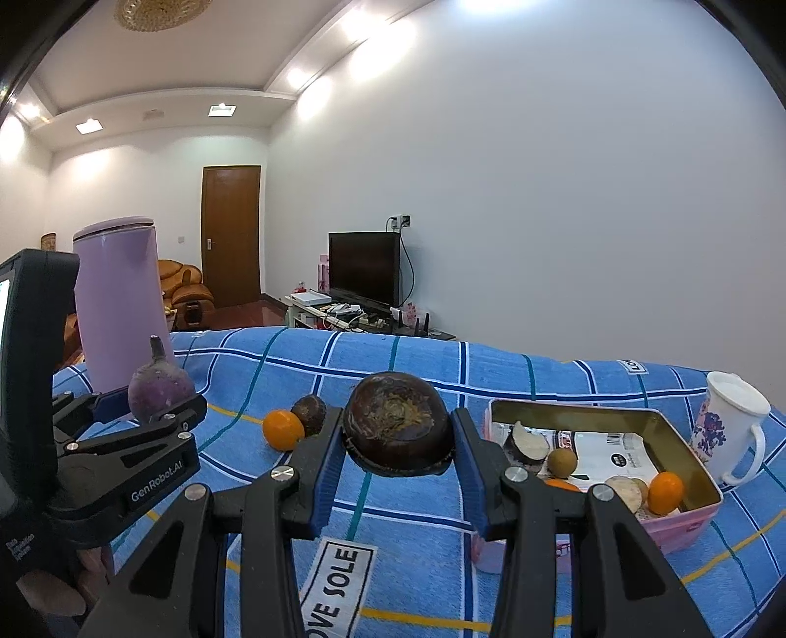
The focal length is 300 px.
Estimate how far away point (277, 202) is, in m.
3.347
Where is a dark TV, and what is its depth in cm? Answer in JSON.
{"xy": [364, 260], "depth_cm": 191.3}
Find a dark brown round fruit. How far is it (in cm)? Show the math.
Location: (397, 424)
Edge pixels: (343, 424), (450, 424)
Apparent size = 450 - 343 = 107 px
Actual size: about 4.0 cm
Depth = focal length * actual size / apparent size = 300 * 4.0 / 107 = 11.2 cm
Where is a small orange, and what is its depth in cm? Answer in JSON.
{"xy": [282, 428], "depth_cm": 24.5}
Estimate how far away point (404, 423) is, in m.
0.105
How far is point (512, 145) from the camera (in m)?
1.138
